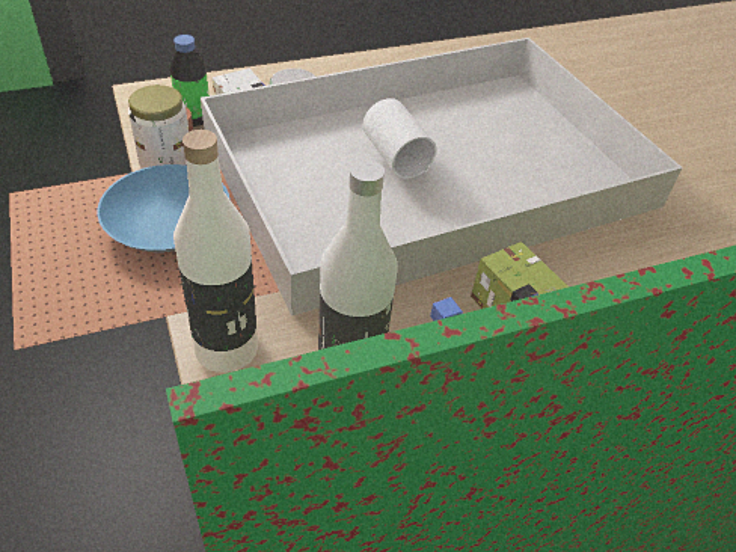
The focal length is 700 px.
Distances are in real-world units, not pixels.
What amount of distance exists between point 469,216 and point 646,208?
10.62 inches

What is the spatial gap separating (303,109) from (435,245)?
0.398m

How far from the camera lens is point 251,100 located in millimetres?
1098

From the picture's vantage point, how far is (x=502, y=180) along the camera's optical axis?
108.8 cm

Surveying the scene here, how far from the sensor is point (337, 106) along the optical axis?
1.179 meters

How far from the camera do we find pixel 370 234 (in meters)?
0.638

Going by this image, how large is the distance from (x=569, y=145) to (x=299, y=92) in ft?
1.485

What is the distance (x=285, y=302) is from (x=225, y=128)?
37.6cm

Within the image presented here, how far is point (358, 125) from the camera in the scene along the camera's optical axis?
3.815 ft

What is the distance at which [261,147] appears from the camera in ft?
3.627

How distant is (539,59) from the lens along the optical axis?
1.243 meters

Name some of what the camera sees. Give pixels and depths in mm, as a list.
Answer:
- jar (159, 125): 971 mm
- bottle (189, 76): 1070 mm

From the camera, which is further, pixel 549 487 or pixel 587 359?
pixel 549 487

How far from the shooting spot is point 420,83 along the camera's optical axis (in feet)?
4.009

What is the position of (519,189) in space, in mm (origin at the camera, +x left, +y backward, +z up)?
(-231, -1076, 134)

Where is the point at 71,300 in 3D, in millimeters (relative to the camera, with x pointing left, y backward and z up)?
(373, -866, -30)

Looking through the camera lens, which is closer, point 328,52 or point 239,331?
point 239,331
